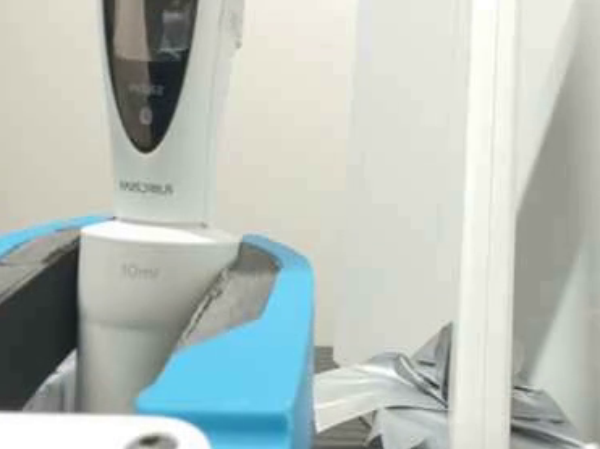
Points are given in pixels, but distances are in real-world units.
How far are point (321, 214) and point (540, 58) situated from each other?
669mm

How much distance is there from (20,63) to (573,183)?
3.130ft

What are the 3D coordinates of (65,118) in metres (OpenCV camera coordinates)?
(-0.344, -0.159, 1.091)

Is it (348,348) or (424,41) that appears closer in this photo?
(424,41)

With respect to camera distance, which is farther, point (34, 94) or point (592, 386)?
point (34, 94)

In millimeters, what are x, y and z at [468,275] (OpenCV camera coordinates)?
(64, 20, 266)

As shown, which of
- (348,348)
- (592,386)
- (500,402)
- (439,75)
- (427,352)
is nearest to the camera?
(500,402)

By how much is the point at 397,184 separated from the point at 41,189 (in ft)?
2.493

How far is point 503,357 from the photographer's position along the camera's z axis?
10.18 inches

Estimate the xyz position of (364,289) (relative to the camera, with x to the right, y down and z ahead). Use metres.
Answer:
(0.051, 0.051, 0.550)

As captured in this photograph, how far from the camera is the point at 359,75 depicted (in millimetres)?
562

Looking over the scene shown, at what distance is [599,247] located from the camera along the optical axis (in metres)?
0.325

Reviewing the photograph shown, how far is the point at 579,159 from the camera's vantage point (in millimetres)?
336

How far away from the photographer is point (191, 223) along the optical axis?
12.6 centimetres

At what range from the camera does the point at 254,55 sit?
1.051 m

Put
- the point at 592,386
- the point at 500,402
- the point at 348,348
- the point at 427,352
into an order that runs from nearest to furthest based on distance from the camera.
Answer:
the point at 500,402 → the point at 592,386 → the point at 427,352 → the point at 348,348

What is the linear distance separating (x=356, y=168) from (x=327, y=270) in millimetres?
468

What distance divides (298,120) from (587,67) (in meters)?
0.714

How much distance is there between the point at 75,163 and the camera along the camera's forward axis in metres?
1.098

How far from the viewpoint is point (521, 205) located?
377 millimetres

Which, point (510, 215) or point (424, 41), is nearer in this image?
point (510, 215)

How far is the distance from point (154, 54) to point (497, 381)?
190 mm

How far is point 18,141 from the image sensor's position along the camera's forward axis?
1.106m
